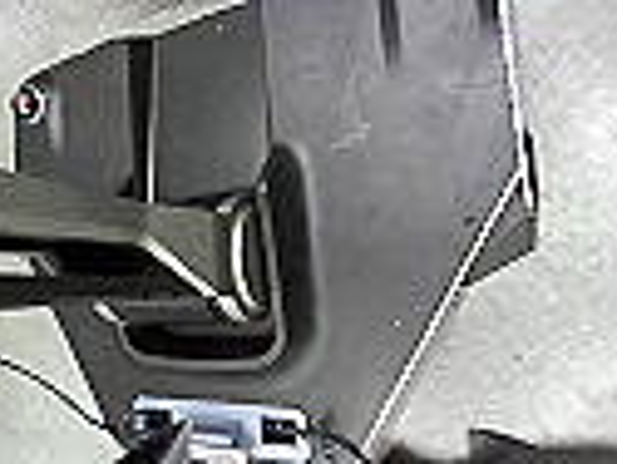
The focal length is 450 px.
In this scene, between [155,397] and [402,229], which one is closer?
[402,229]

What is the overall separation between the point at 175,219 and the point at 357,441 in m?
0.27

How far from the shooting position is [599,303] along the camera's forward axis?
2.085 ft

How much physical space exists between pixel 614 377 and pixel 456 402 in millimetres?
205

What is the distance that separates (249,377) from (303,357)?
6.4 centimetres

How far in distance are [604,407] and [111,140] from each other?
749mm

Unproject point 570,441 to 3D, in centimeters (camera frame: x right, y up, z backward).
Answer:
(36.0, -29.2, -65.1)

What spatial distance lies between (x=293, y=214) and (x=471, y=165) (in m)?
0.17

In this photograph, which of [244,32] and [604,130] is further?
[604,130]

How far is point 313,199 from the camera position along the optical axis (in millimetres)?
440

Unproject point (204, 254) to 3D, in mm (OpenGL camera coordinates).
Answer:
(-86, -18, -363)

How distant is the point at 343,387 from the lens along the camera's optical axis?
16.84 inches

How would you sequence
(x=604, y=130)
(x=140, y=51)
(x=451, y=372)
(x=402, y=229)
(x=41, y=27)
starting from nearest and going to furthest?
(x=402, y=229)
(x=140, y=51)
(x=604, y=130)
(x=451, y=372)
(x=41, y=27)

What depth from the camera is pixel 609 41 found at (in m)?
0.61

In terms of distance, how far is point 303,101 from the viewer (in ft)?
1.49

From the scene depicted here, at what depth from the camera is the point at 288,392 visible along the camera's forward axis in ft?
1.46

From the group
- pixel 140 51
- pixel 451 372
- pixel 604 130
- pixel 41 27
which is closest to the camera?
pixel 140 51

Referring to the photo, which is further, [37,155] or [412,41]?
[37,155]

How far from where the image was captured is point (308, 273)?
1.433 feet

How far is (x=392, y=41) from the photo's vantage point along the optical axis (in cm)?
42.5

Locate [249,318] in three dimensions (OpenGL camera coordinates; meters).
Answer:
(-0.054, -0.078, -0.401)

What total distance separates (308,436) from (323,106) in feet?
1.05

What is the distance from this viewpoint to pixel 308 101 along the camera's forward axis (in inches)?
17.74
